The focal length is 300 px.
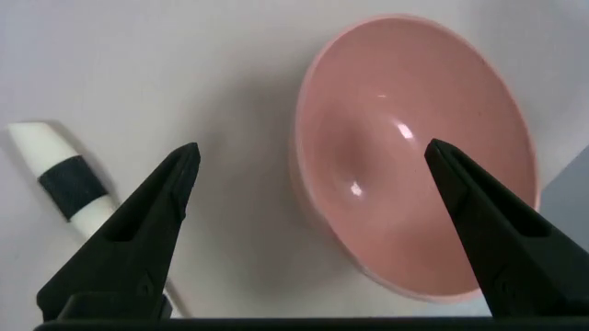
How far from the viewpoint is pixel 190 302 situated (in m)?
0.181

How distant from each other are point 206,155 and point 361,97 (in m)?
0.116

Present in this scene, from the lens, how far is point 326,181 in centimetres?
20.9

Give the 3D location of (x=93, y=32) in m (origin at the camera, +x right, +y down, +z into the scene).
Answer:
(-0.133, -0.092, 0.199)

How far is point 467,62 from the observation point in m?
0.186

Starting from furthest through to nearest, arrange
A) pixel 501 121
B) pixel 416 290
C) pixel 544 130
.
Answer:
pixel 544 130 → pixel 501 121 → pixel 416 290

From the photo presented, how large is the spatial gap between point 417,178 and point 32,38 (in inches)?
10.59

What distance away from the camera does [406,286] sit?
15.1cm

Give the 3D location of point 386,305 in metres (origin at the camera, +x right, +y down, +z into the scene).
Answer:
(0.068, 0.098, 0.217)

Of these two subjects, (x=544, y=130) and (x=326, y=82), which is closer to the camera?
(x=326, y=82)

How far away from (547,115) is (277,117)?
293 mm

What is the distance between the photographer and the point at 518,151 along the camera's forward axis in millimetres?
178

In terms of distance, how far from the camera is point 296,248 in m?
0.207

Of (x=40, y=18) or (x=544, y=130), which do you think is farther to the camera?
(x=544, y=130)

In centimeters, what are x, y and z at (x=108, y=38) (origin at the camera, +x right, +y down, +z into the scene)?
(-12.4, -8.9, 20.1)

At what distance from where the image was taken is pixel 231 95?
0.217 meters

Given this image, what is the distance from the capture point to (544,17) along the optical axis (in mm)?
349

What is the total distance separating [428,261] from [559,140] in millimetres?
255

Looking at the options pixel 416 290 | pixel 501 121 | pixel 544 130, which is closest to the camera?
pixel 416 290

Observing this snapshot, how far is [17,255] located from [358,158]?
8.37 inches

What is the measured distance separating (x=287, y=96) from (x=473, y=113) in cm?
12.8

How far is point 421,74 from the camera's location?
0.203m

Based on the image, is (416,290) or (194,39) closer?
(416,290)
